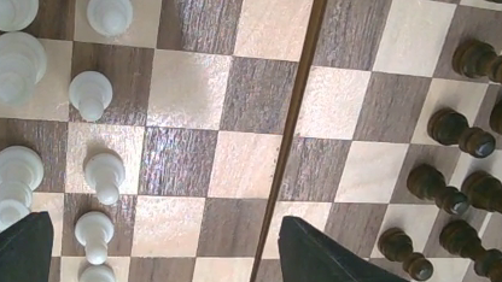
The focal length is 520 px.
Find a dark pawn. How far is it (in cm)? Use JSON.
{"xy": [395, 241], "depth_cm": 24.5}
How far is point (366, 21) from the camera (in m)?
0.202
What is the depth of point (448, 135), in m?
0.221
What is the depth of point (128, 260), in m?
0.228
